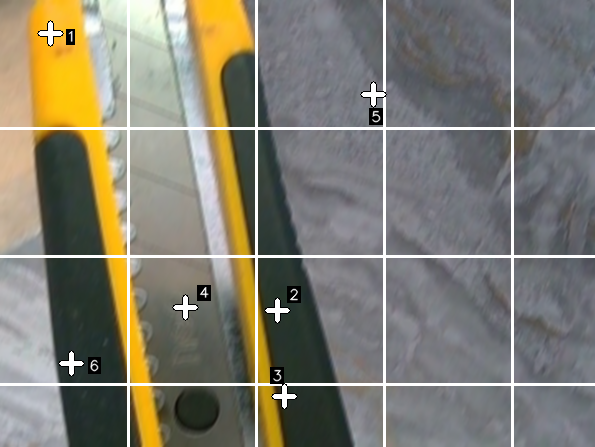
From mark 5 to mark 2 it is 217mm.
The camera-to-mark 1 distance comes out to 80mm.
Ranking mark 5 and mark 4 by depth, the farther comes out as mark 5.
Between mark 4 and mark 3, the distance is 18mm.
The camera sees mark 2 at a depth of 76mm.
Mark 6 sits 70mm from the camera.
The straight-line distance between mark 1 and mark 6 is 41mm.
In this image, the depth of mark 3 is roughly 73mm.
